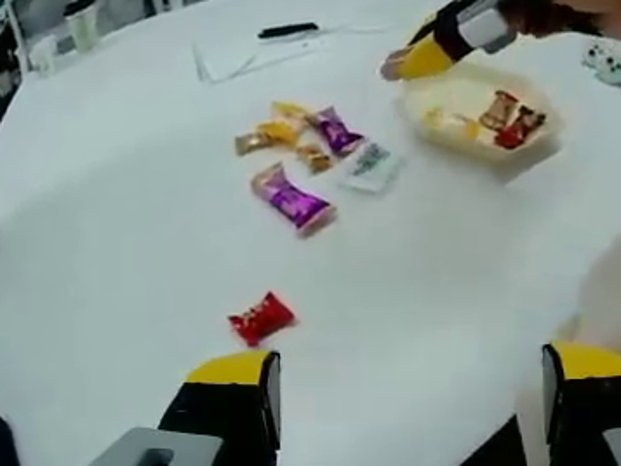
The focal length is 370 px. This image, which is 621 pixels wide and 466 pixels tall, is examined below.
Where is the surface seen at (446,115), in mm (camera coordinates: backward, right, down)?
(-417, 165, -144)

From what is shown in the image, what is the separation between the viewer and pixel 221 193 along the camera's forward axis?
0.38m

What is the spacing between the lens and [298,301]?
29.0 centimetres

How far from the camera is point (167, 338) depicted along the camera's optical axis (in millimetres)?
279

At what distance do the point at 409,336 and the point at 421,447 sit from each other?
85 mm

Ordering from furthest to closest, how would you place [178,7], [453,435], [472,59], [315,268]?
1. [178,7]
2. [472,59]
3. [315,268]
4. [453,435]

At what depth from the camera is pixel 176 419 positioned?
80 mm

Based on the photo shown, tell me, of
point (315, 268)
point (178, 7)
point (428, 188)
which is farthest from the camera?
point (178, 7)

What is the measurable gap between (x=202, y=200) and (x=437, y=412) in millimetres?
289

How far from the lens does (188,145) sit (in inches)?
17.27

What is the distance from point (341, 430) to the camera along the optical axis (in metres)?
0.22

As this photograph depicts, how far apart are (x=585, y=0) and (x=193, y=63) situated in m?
0.62

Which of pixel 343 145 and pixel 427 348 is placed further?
pixel 343 145

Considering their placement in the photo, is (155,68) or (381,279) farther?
(155,68)

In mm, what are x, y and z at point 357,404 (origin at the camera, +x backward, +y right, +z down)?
(-233, 26, 117)

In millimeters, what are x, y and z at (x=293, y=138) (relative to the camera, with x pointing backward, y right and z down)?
(-406, -21, -104)

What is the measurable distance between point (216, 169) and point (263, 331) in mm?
205

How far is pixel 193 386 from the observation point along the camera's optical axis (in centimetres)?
9.6

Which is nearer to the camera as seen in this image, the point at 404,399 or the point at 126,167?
the point at 404,399

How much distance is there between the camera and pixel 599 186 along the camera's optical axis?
32.1 centimetres

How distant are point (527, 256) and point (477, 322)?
0.275ft

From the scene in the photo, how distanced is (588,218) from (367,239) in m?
0.23

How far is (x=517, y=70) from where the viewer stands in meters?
0.50
